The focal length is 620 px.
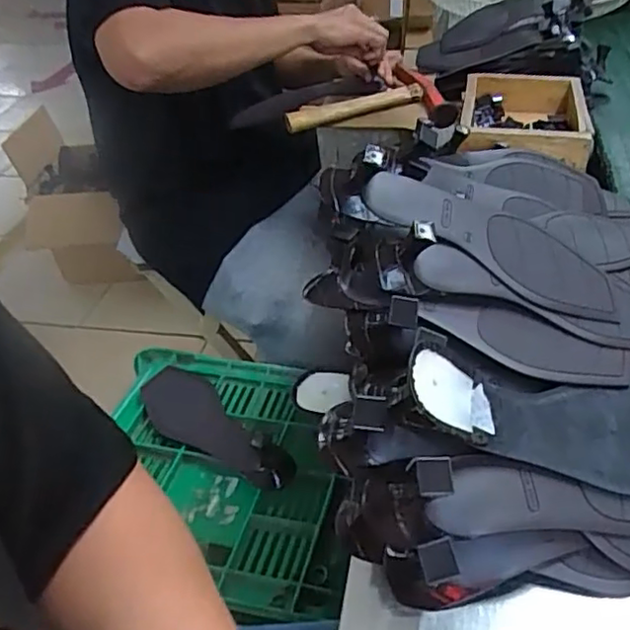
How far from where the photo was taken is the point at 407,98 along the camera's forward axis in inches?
32.31

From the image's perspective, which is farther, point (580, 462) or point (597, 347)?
point (597, 347)

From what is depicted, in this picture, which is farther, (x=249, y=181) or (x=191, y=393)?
(x=249, y=181)

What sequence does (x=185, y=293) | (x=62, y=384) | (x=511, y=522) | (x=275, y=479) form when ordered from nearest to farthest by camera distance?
(x=62, y=384) < (x=511, y=522) < (x=275, y=479) < (x=185, y=293)

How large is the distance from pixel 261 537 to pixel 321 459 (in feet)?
0.337

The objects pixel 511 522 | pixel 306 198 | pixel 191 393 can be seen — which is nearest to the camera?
pixel 511 522

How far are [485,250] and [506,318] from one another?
59mm

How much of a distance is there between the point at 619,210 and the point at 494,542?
44.7cm

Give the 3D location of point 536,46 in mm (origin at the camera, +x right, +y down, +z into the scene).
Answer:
(337, -410, 890)

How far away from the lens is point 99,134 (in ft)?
3.256

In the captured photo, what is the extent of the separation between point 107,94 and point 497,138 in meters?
0.606

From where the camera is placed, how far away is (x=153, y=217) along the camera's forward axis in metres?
1.075

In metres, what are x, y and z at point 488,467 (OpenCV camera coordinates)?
(0.105, 0.091, 0.374)

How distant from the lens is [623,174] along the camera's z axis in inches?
29.16

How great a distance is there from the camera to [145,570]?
1.009 ft

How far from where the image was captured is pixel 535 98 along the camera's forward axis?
809mm

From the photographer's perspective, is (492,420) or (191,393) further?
(191,393)

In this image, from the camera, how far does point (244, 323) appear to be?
0.870 meters

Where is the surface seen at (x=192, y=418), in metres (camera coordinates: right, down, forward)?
(-0.149, 0.125, 0.799)

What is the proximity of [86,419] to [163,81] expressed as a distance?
469 mm

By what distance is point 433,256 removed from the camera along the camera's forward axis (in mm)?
441

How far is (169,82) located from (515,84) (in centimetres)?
45.7

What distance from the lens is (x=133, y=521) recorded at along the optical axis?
0.333 metres
